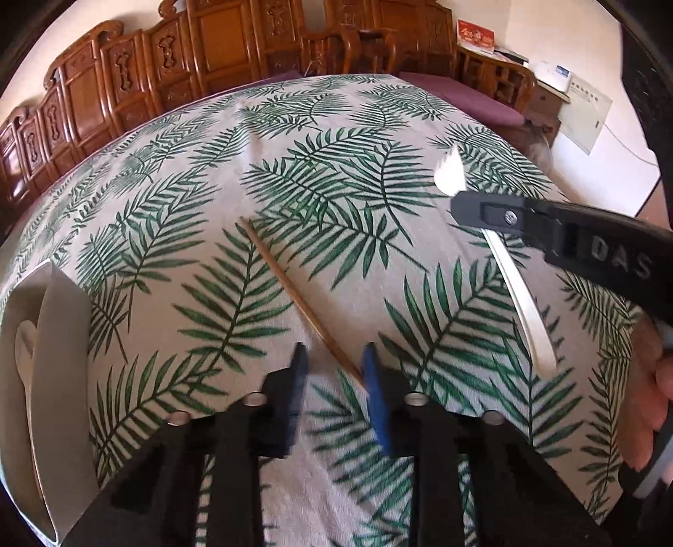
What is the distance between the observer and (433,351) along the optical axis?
129 millimetres

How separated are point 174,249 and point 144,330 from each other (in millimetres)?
67

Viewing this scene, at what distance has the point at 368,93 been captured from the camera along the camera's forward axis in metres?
0.350

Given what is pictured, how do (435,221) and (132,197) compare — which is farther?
(132,197)

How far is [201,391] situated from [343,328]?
0.280ft

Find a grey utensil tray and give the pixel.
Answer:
[46, 379]

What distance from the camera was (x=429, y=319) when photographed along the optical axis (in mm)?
139

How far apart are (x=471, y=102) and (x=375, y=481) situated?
1.030 metres

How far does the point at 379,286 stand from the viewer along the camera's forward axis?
15.1 centimetres

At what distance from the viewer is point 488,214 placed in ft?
0.334

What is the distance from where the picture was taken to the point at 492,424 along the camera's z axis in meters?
0.063

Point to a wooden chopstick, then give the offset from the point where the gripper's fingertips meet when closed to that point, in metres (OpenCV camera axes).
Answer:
(294, 295), offset (-0.024, -0.030, 0.017)

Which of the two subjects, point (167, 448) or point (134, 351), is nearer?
point (167, 448)

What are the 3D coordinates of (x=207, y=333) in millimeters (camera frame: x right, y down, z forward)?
(-74, 27, 135)

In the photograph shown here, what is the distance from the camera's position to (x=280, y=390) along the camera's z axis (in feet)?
0.284

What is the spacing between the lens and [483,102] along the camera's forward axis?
682 millimetres

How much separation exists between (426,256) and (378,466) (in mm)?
128

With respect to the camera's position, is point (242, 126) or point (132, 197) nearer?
point (132, 197)

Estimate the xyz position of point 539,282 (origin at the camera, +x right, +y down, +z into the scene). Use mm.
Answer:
(155, -3, 152)
